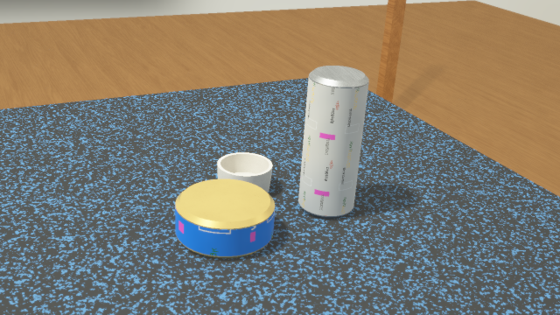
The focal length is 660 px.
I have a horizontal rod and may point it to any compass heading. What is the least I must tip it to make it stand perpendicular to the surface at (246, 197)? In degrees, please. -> 90
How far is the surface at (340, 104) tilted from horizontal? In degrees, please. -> 90
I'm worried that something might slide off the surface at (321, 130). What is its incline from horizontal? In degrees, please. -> 90
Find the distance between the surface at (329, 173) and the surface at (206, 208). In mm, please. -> 117
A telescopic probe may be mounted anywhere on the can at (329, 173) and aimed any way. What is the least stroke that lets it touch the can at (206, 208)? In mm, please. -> 41
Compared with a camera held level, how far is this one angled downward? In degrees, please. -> 25
